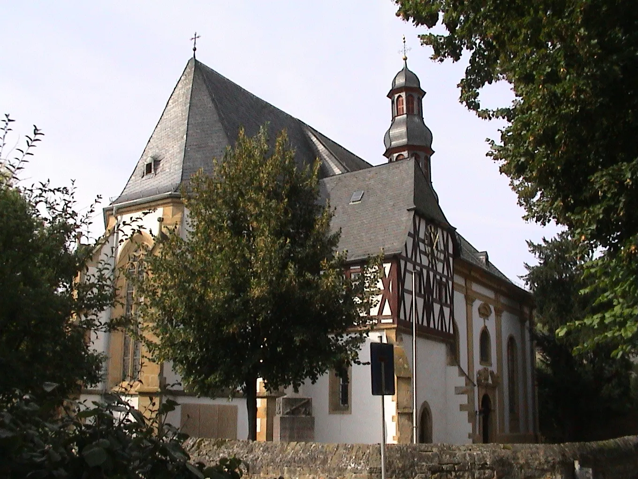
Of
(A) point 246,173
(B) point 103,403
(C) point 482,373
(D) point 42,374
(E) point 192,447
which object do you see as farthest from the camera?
(C) point 482,373

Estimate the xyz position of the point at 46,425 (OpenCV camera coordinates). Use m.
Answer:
(-1.17, 0.80, 3.10)

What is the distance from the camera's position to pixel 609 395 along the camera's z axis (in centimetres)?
2838

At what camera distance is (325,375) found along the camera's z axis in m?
21.3

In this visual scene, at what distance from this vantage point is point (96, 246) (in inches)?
443

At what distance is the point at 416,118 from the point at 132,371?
22817 millimetres

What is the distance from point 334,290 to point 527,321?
69.3 feet

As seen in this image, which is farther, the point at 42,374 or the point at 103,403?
the point at 42,374

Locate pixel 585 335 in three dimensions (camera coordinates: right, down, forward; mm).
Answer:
(9974, 3577, 26969)

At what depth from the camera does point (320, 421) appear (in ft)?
69.5

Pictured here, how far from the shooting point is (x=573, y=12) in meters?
8.34

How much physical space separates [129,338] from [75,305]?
1249 cm

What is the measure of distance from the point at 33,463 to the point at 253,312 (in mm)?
10811

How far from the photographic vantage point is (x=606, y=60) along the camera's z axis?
27.4 feet

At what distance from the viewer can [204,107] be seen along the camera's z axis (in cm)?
2483

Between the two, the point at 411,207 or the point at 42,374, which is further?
the point at 411,207

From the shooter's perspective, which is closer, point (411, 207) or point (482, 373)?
point (411, 207)

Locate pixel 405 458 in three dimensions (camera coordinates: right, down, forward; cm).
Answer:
(113, 287, 945)

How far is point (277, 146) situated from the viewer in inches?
593

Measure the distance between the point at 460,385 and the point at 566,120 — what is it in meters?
15.2

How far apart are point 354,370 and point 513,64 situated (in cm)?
1341

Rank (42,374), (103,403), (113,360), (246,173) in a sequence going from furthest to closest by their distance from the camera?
(113,360)
(246,173)
(42,374)
(103,403)

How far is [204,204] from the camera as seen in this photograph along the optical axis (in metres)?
14.8
